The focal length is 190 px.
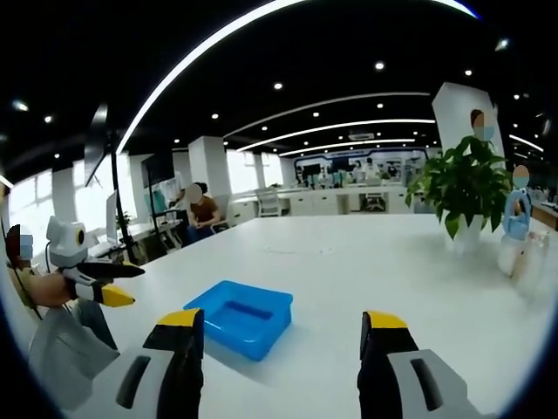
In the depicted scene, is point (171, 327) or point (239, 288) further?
point (239, 288)

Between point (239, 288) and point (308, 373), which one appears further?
point (239, 288)

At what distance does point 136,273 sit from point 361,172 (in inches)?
221.05

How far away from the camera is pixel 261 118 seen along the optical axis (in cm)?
359.1

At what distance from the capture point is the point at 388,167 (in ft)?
15.014

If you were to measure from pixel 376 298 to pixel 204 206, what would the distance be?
229.3cm

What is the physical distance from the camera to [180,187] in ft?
8.188

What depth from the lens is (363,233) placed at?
0.710m

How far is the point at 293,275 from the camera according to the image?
46.7cm

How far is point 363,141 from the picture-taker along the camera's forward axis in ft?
15.597

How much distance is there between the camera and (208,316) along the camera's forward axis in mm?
316

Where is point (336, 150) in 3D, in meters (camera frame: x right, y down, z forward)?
(1.666, -2.226, 5.151)

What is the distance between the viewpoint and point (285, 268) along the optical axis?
1.689 ft

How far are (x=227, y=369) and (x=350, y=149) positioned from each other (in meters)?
5.803

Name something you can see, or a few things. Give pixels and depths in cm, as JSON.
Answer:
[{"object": "container", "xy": [240, 319], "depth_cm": 31.2}]

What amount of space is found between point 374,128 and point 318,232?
5.166m

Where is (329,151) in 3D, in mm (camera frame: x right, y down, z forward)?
(1464, -2216, 5239)

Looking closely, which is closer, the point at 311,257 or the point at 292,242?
the point at 311,257
